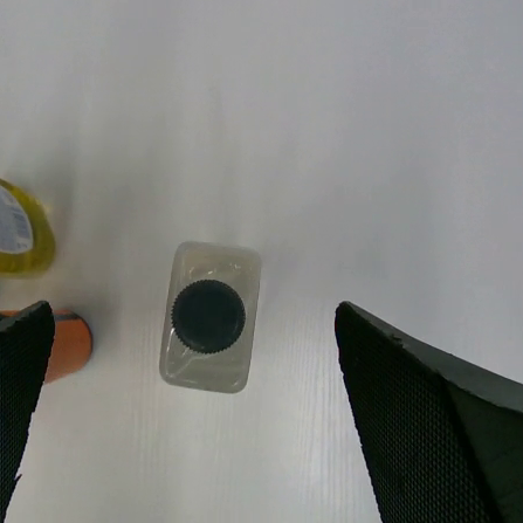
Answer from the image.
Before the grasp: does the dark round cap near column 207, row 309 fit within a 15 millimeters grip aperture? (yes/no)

No

